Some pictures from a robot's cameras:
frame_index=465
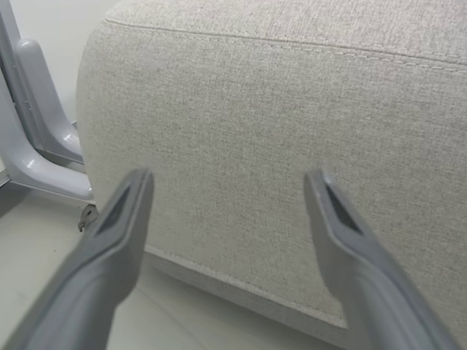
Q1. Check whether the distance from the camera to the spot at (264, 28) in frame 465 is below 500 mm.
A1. Yes.

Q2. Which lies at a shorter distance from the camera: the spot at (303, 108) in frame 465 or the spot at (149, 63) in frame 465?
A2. The spot at (303, 108) in frame 465.

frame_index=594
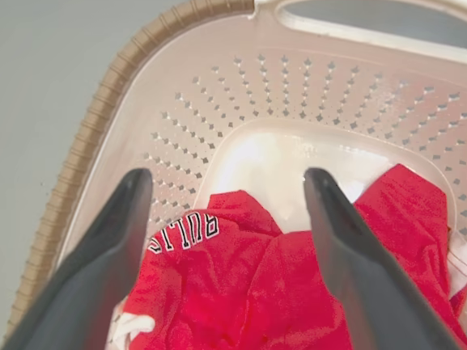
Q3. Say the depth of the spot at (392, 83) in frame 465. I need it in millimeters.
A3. 221 mm.

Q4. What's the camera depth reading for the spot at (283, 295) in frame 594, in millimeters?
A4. 275 mm.

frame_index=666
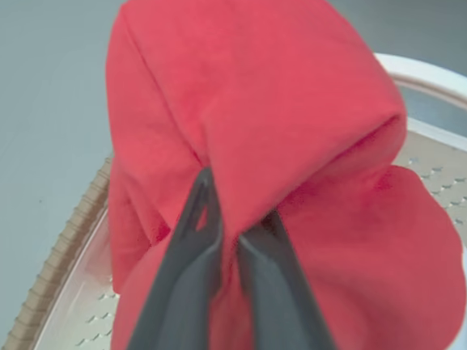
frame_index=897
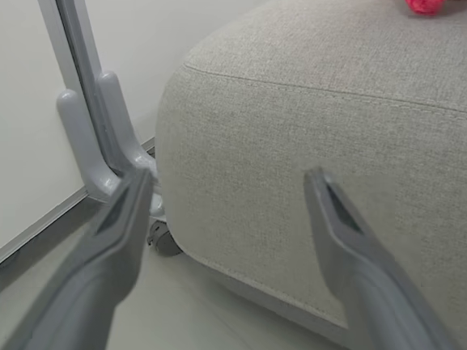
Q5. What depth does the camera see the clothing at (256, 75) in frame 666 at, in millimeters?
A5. 97 mm.

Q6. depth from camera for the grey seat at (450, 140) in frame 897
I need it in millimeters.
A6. 248 mm.

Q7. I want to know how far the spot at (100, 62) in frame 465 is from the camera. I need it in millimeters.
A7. 322 mm.

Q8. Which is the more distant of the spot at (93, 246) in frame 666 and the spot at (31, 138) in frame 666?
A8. The spot at (31, 138) in frame 666.

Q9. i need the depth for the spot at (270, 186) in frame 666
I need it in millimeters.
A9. 81 mm.

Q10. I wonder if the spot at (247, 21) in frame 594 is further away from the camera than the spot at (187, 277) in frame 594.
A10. No.

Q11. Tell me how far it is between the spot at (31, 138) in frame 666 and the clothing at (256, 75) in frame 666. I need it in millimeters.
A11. 333 mm.

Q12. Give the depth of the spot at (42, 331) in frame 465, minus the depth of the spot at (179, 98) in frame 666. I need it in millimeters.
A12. -40 mm.

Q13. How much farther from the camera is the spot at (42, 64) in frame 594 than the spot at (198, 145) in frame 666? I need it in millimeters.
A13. 267 mm.

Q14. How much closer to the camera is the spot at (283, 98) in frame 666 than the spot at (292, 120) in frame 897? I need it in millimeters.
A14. 213 mm.

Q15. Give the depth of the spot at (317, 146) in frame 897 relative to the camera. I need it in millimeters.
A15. 296 mm.

